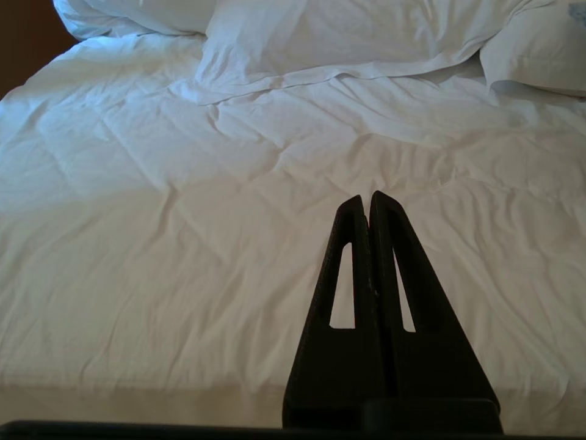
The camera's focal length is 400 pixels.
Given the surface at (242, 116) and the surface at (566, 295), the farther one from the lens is the surface at (242, 116).
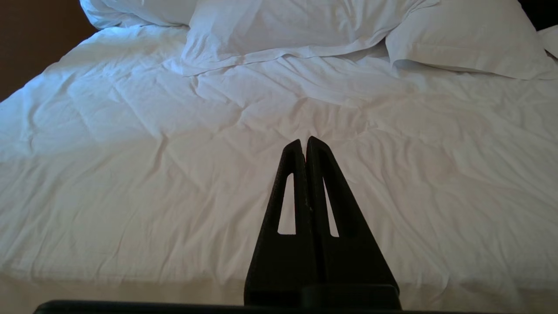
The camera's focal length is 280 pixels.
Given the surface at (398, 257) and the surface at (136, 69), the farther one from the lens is the surface at (136, 69).
